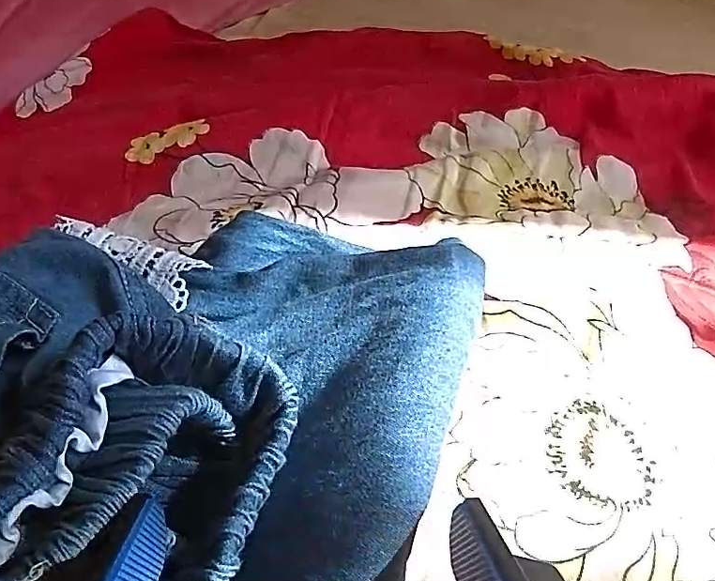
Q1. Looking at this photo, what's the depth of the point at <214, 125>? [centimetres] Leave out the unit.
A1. 31.4

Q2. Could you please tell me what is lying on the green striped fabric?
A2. The fabric is actually red with large pale flowers, and a blue denim garment is lying on it.

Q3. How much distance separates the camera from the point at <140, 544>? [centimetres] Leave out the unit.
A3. 8.7

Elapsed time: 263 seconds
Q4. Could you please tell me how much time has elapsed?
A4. The elapsed time is 263 seconds.

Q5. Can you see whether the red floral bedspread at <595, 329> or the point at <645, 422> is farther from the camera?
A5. red floral bedspread at <595, 329>

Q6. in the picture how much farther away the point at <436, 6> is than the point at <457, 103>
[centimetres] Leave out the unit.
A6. 36.4

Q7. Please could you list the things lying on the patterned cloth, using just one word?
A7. Clothing

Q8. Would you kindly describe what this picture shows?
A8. A blue denim garment with a gathered elastic edge and white lace trim lies on a red floral cloth in bright light, with two gripper fingers at the bottom of the view.

